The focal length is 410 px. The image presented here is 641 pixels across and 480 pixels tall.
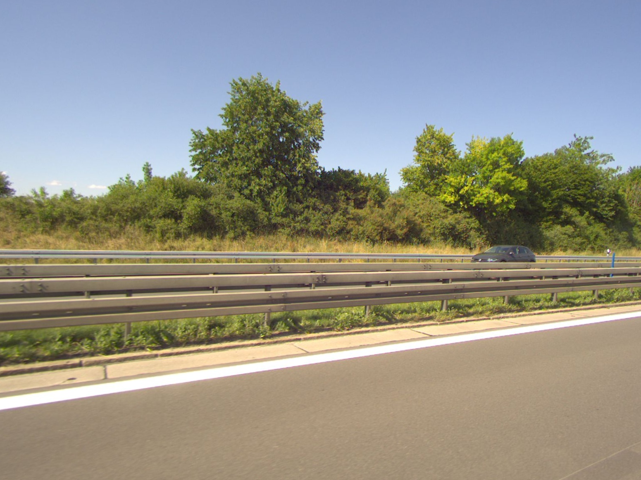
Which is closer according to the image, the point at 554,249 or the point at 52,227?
the point at 52,227

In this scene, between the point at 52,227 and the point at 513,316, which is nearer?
the point at 513,316

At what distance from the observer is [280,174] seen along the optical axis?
28.6 metres

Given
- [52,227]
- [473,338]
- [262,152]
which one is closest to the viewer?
[473,338]

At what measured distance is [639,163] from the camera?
58.3 m

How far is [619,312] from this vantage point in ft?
30.5

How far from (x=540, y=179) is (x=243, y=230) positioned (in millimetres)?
33058

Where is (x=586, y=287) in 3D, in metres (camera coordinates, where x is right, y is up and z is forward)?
(8.01, -1.36, 12.20)

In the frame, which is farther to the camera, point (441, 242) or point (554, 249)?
point (554, 249)

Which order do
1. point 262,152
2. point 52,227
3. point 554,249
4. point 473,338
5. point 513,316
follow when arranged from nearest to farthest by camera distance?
point 473,338 → point 513,316 → point 52,227 → point 262,152 → point 554,249

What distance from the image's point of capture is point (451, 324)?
294 inches

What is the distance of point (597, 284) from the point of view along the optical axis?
1098 cm

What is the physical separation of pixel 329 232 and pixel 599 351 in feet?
78.5

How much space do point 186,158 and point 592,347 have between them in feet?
92.8

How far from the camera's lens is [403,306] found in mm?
8094

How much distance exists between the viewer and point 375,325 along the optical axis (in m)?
7.13

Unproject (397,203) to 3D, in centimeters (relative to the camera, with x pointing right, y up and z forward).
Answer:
(631, 291, 3347)

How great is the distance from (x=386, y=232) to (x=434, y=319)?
23.5 m

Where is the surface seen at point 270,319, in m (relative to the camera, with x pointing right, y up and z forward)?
(-0.80, -1.24, 6.56)

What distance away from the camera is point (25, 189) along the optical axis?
23.0 metres

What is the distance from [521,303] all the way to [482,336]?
3513 millimetres

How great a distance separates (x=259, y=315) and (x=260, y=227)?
20.3 metres

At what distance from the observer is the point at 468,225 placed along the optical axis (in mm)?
36592
